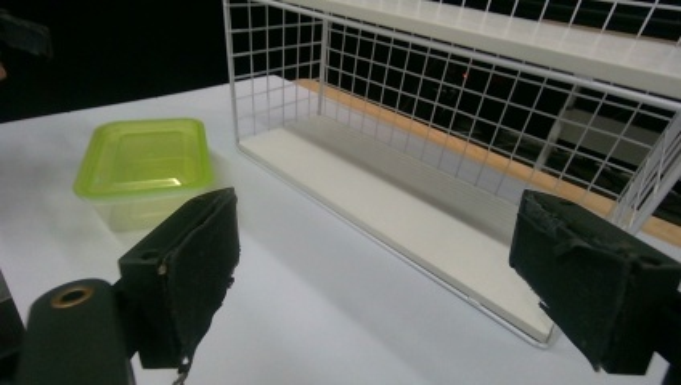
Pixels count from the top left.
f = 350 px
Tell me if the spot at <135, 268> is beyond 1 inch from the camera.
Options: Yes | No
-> Yes
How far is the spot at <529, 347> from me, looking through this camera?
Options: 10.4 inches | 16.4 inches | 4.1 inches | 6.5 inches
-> 10.4 inches
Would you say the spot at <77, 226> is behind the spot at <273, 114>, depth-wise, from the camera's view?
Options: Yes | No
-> No
